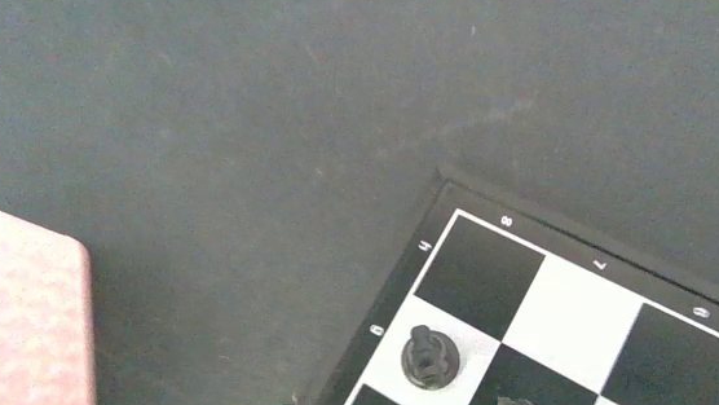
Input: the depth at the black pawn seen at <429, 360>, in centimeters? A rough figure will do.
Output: 15 cm
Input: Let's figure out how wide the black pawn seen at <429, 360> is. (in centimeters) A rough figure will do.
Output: 2 cm
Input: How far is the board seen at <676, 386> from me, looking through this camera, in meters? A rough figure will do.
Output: 0.14 m
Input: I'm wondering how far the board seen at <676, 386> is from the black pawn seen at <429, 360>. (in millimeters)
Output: 71 mm
